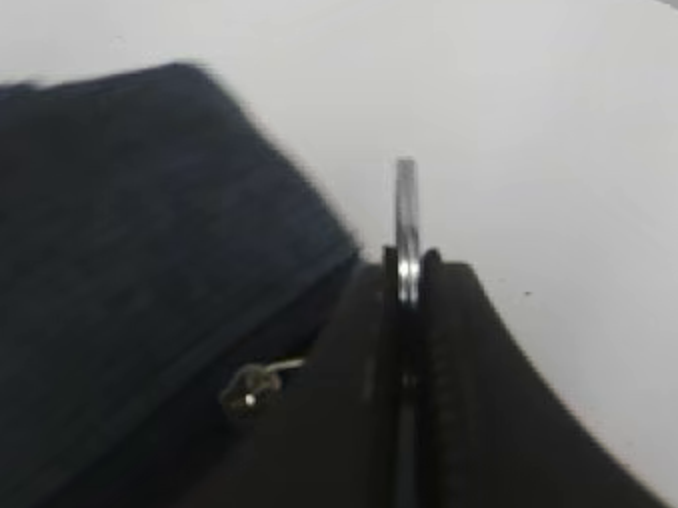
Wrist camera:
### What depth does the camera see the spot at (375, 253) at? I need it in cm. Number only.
35.6

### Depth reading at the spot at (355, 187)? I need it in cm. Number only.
36.8

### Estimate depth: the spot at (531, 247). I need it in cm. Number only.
36.1

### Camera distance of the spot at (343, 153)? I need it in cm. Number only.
37.5

